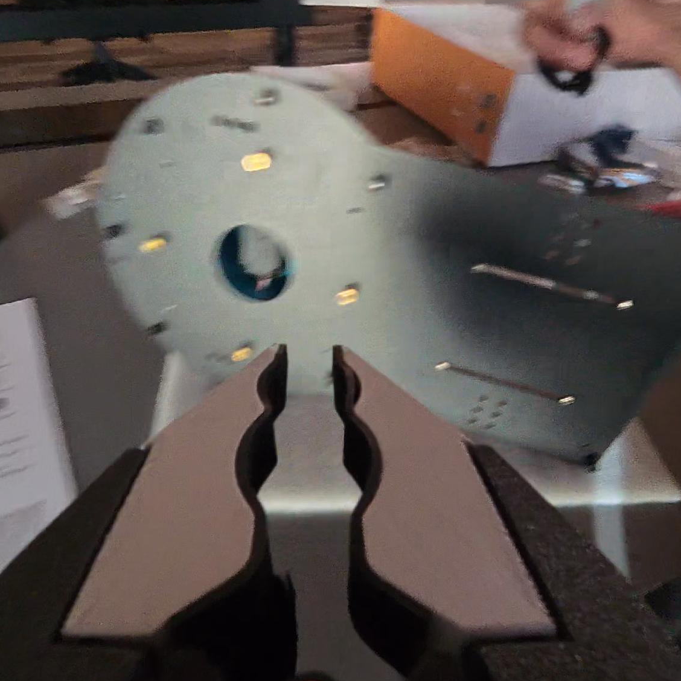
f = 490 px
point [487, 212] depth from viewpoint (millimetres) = 213
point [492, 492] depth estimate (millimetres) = 83
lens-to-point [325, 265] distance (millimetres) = 239
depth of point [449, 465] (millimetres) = 90
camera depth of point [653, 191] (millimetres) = 545
